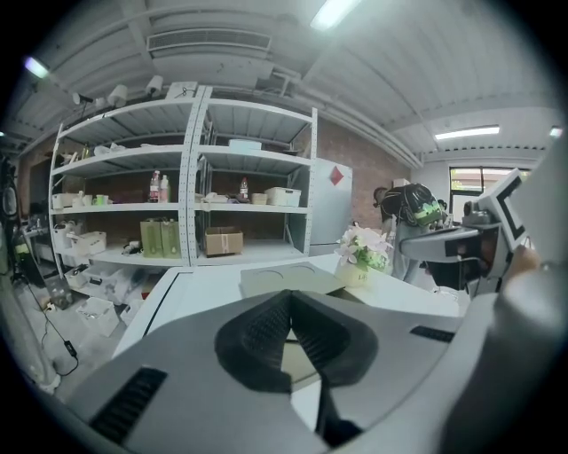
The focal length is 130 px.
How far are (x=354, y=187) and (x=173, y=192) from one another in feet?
8.815

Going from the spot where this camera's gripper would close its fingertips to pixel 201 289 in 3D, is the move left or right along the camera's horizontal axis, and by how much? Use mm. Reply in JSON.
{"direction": "left", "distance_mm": 251}

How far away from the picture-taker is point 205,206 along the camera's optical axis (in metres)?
0.856

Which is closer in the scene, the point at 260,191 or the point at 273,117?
the point at 273,117

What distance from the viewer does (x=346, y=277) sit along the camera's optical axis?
394 mm

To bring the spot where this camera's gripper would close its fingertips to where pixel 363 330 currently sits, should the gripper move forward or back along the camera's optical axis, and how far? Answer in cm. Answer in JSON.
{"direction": "back", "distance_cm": 6.5}

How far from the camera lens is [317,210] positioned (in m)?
1.250

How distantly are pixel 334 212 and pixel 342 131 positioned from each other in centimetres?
171.4

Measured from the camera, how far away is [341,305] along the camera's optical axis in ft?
0.245

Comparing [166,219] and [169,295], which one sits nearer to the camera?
[169,295]

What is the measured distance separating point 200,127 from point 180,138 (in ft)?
2.429

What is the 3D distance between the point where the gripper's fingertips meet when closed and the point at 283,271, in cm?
29.2

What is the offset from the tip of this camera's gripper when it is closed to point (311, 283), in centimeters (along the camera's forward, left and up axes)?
(22.1, -5.8, -9.5)

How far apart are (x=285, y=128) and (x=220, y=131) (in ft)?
2.433

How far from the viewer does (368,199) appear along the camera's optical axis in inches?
93.06

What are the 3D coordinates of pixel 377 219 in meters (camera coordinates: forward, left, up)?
(2.567, -1.990, 0.159)

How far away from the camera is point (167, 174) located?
1152 millimetres

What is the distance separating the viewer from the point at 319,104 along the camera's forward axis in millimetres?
1430

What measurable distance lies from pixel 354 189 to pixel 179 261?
102.50 inches

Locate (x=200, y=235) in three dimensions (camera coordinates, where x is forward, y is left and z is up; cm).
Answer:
(134.6, 95.4, -9.7)

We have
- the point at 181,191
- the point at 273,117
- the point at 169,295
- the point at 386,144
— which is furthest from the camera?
the point at 386,144

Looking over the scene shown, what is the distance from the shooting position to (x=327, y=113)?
1.586 metres

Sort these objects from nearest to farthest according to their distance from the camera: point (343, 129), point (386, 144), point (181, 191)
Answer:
point (181, 191)
point (343, 129)
point (386, 144)

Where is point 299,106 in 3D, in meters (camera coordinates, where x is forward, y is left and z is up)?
(1.544, -0.200, 1.736)

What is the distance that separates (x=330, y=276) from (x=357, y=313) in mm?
340

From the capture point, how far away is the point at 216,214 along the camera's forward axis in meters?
1.439
